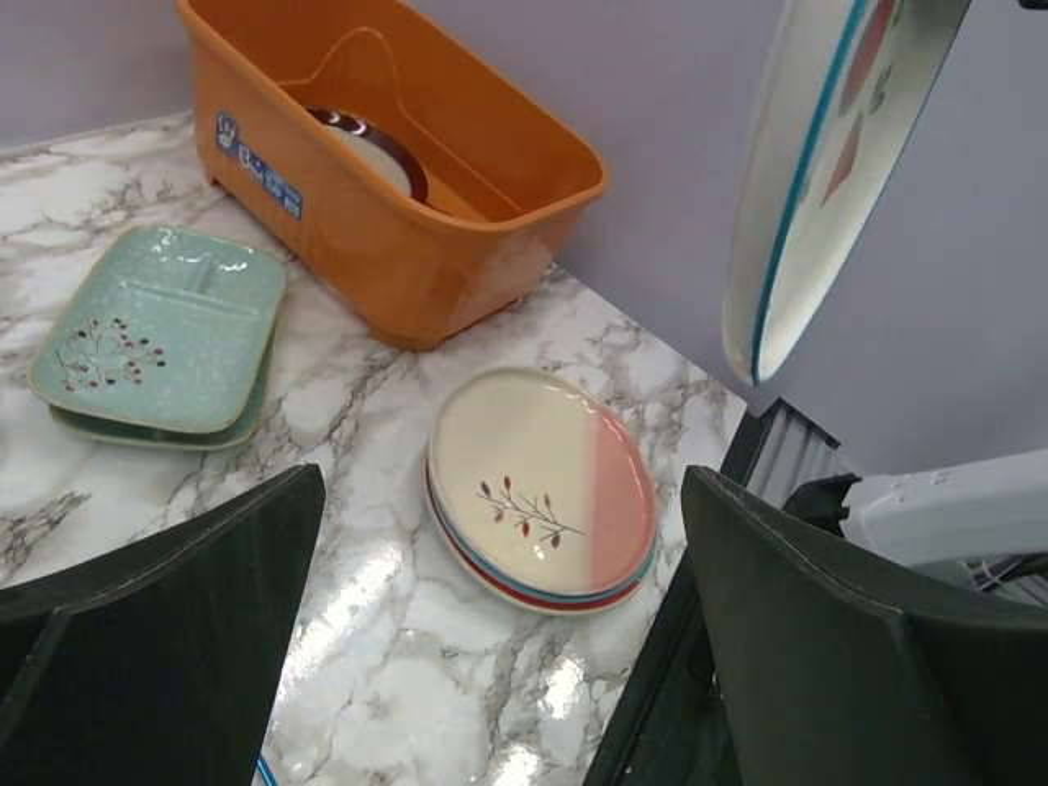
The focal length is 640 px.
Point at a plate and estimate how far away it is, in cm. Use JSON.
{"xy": [158, 343], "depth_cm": 48.4}
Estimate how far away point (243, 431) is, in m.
0.460
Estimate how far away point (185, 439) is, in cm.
44.3
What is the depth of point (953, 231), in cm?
62.9
